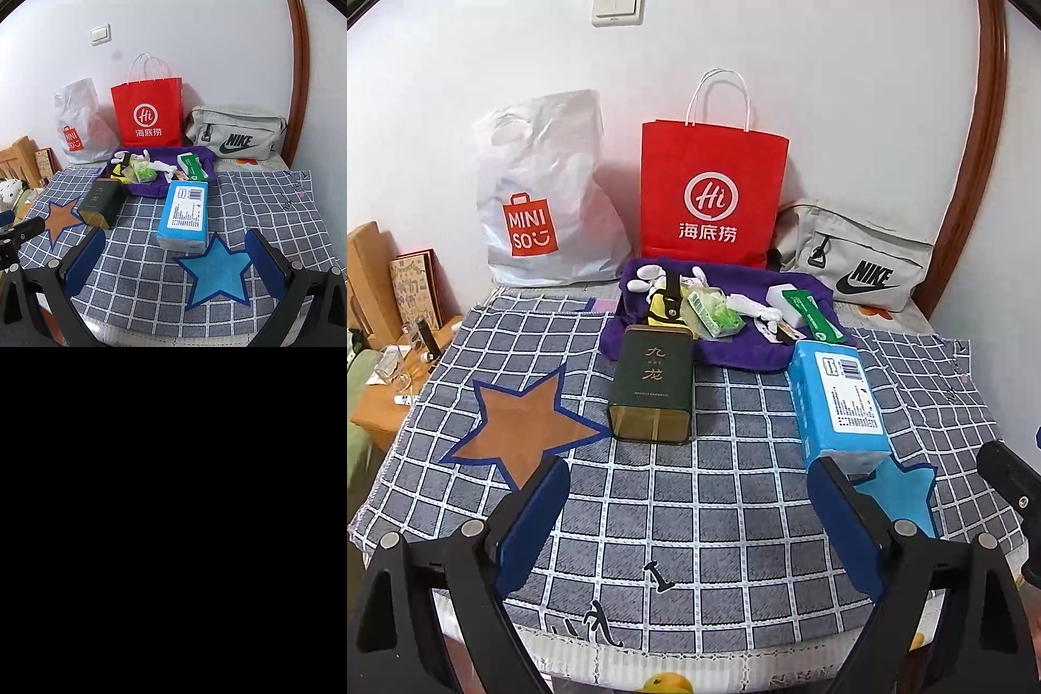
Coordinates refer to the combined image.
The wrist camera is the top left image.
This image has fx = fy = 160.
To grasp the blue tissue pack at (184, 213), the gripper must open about 9.0 cm.
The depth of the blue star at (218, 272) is 26.6 cm.
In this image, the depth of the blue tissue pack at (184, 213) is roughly 31.6 cm.
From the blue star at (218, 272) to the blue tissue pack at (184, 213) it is 13.3 cm.
